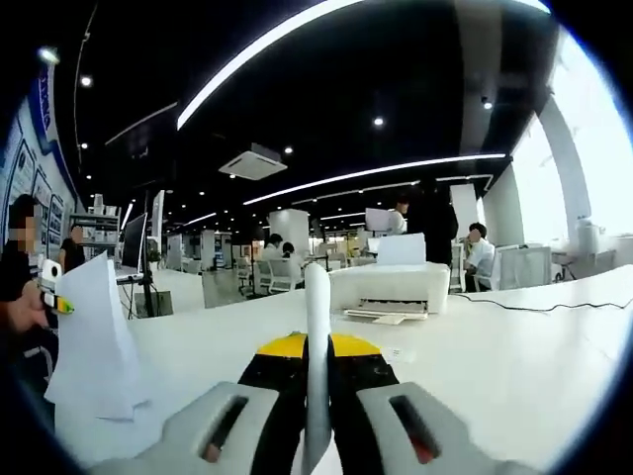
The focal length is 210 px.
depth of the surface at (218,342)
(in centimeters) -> 43.7 cm.
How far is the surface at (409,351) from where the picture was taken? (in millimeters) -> 364 mm.
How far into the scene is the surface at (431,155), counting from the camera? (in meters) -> 3.649 m.
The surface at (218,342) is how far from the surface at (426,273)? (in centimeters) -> 61.2 cm.
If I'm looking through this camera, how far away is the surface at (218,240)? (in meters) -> 5.076 m.
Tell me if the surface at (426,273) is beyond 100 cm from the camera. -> No.
